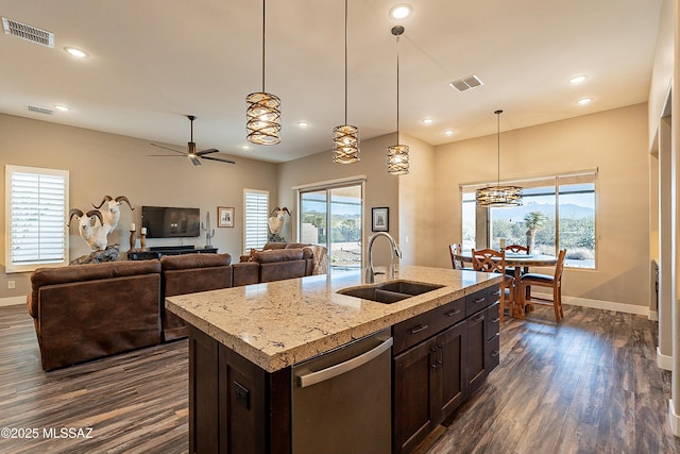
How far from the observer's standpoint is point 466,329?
2191 millimetres

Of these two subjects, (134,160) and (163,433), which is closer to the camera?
(163,433)

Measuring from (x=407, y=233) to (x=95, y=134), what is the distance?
631 cm

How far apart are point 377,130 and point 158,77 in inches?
142

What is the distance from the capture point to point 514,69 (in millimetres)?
3688

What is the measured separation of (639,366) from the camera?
2977 millimetres

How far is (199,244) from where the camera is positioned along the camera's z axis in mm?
7367

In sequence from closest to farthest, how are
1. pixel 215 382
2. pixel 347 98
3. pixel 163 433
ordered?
pixel 215 382
pixel 163 433
pixel 347 98

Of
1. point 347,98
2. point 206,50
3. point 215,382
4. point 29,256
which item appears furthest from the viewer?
point 29,256

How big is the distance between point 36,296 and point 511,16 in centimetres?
491

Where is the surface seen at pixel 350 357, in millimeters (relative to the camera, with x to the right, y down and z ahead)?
(42, 546, 1313)

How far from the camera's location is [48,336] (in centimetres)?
282

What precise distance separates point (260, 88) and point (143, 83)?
148 centimetres

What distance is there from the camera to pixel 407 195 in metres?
6.14

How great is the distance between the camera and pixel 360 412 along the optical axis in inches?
54.5

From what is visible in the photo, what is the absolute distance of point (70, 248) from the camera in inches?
229

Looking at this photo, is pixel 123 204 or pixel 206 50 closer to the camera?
pixel 206 50

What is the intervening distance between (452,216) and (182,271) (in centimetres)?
525

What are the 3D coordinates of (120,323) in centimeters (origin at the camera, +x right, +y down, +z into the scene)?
(-224, 99, 321)

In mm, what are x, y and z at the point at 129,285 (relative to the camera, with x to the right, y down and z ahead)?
(-2174, 602, 3238)

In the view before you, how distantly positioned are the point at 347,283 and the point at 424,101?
11.3ft

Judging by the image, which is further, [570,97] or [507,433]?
[570,97]

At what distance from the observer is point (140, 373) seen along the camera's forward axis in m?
2.83
